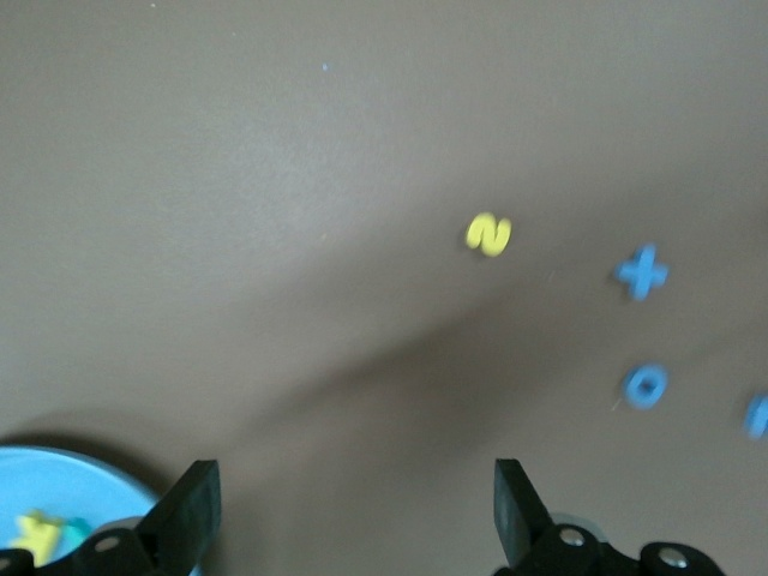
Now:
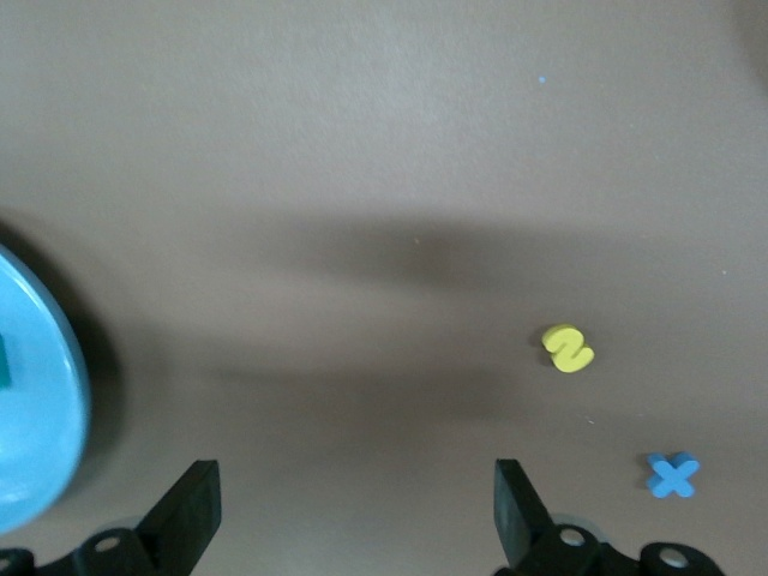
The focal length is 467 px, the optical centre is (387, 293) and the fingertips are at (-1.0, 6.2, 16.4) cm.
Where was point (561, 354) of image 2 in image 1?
[485, 242]
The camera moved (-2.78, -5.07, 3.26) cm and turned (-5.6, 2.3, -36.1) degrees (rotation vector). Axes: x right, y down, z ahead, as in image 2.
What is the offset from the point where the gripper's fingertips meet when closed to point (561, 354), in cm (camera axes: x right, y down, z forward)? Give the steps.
Match in image 1: (485, 242)
Lens distortion: small
With the camera's turn undone = (485, 242) rotated by (5.6, -2.3, 36.1) degrees = (493, 261)
Parallax in y = 261 - 354 = -93 px
Pixels from centre = 261 - 293 = -32 px
Depth = (focal length * move down - pixels from centre * move ahead) / parallax = (467 * (-5.07) - (-32) * 3.26) / (-93) = (-2367.69 - (-104.32)) / (-93) = -2263.37 / (-93) = 24.3 cm
Right of the camera = (x - centre x) * depth / focal length = (561 - 387) * 24.3 / 467 = 9.1 cm
Down from the camera = (y - centre y) * depth / focal length = (354 - 293) * 24.3 / 467 = 3.2 cm
From the fingertips = (right, down, depth) - fingertips = (9.1, 3.2, 24.3) - (-1.0, 6.2, 16.4) = (10.1, -3.0, 7.9) cm
Would closing now pinch that exact spot? no
